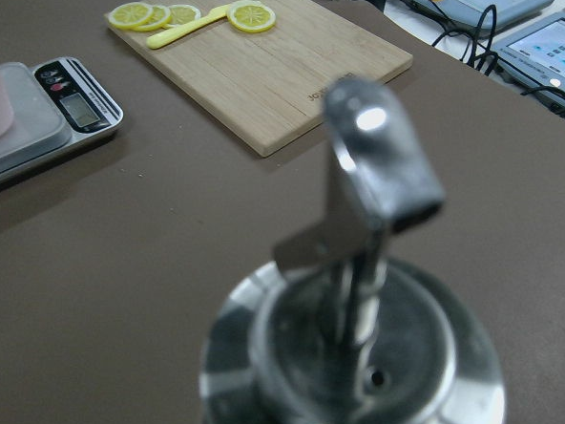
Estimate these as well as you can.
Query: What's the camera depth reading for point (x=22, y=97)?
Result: ~437 mm
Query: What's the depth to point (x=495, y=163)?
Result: ~442 mm
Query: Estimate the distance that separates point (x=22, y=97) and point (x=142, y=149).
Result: ~127 mm
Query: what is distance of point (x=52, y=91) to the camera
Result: ~469 mm
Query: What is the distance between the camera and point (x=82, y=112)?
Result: ~450 mm
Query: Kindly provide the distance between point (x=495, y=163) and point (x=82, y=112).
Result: ~422 mm
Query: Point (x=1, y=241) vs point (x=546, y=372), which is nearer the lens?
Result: Point (x=546, y=372)
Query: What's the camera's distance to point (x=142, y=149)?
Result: ~448 mm
